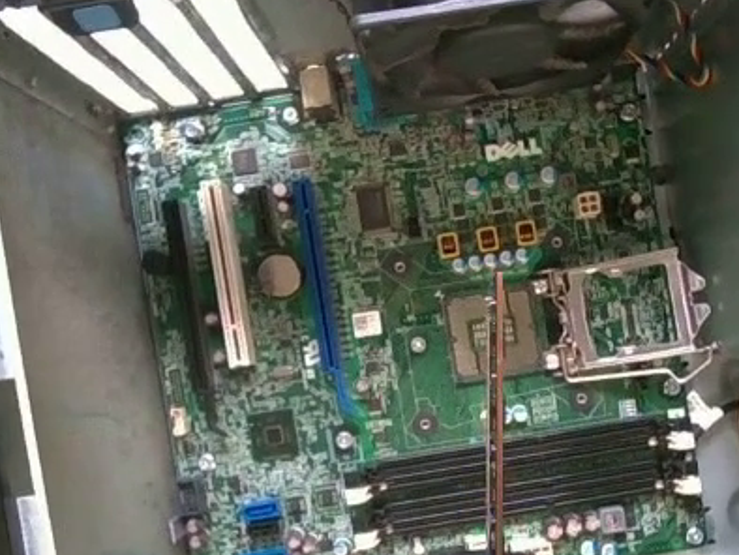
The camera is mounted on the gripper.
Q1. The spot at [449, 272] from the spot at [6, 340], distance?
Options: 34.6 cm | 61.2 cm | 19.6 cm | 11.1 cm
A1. 19.6 cm

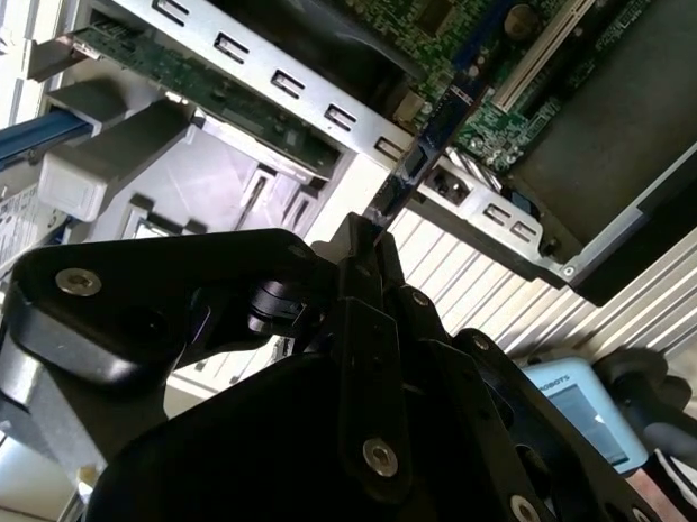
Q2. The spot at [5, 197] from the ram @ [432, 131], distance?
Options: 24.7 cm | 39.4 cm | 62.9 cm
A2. 24.7 cm

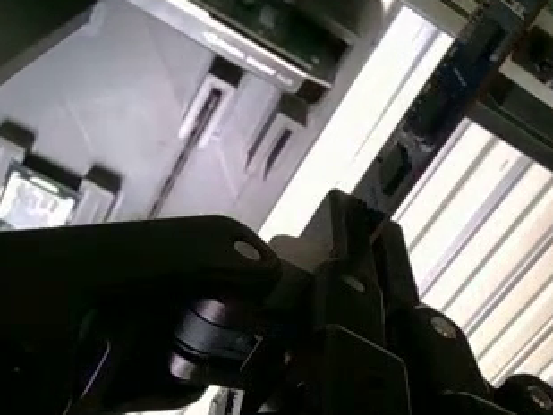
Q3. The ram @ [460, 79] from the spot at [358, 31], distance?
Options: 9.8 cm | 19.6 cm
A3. 19.6 cm

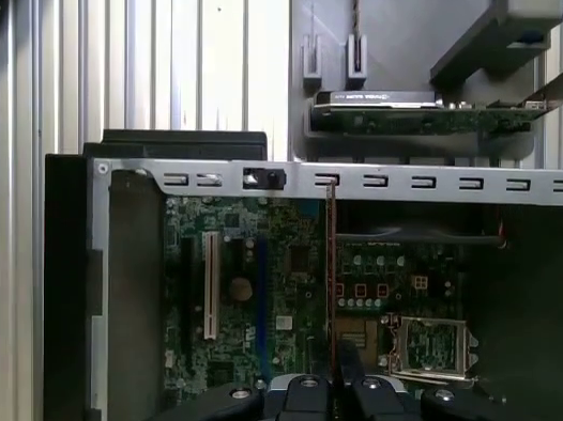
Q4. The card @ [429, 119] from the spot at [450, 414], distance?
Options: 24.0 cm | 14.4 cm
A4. 24.0 cm

